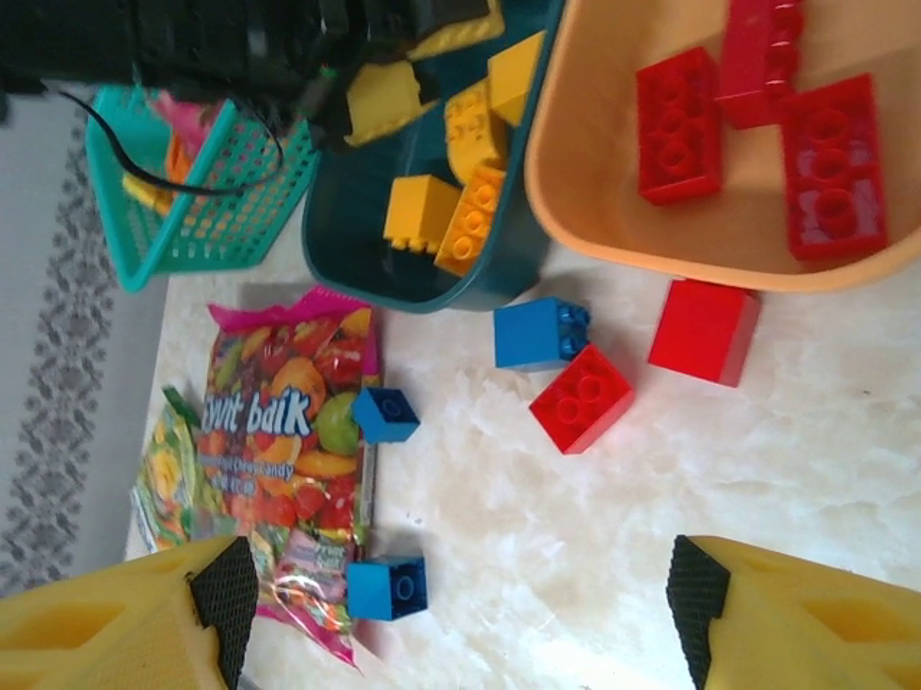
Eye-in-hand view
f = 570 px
Cropping steadily from the left border, which object starts losing pixels first: the small blue plastic brick at (x=541, y=334) or the blue lego at (x=382, y=410)? The blue lego
If this shot were displayed mirrored, like a selfie preview, is the small blue plastic brick at (x=541, y=334) on the left or right of the blue lego at (x=382, y=410)? Left
